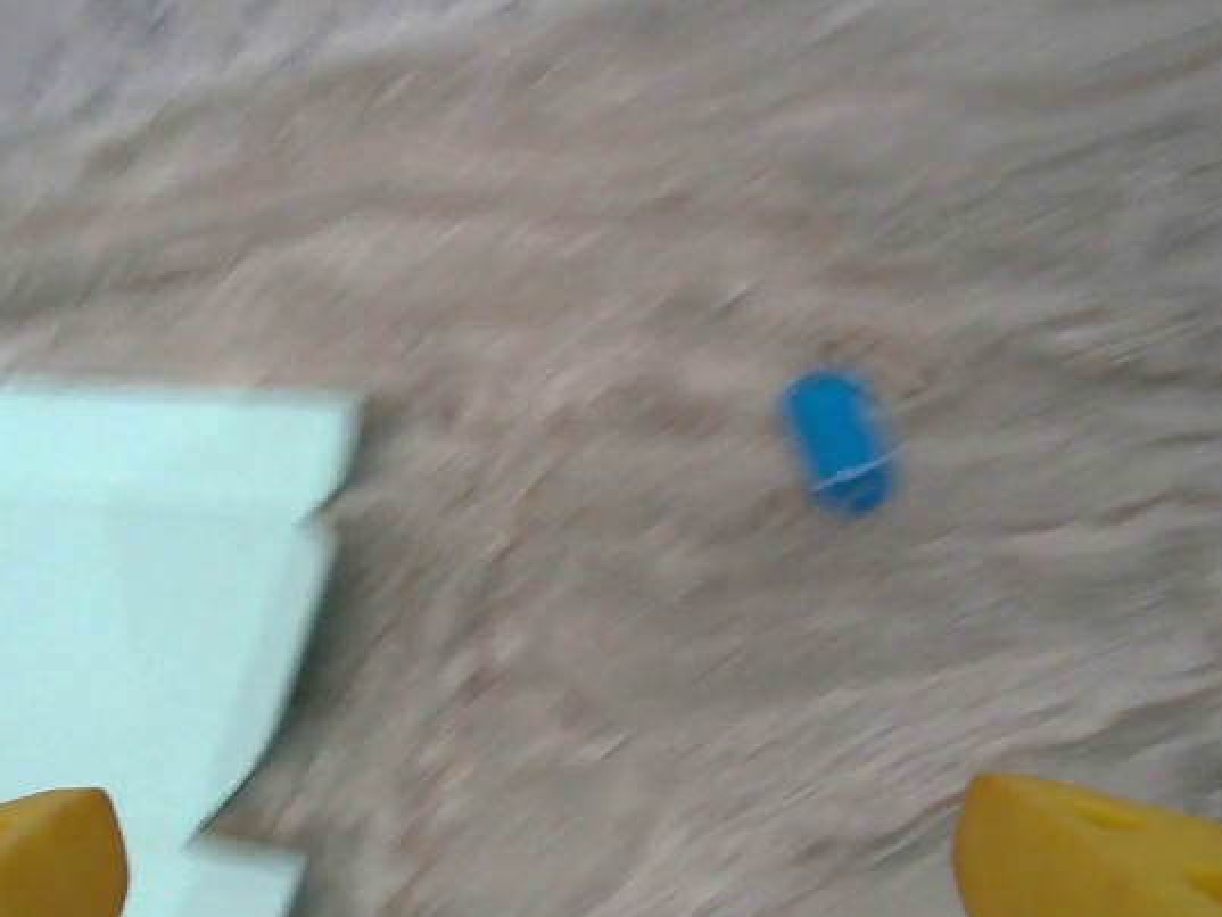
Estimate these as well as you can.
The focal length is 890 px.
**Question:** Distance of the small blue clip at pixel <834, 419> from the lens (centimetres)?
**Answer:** 25.8 centimetres

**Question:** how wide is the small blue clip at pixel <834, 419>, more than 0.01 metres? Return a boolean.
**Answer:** True

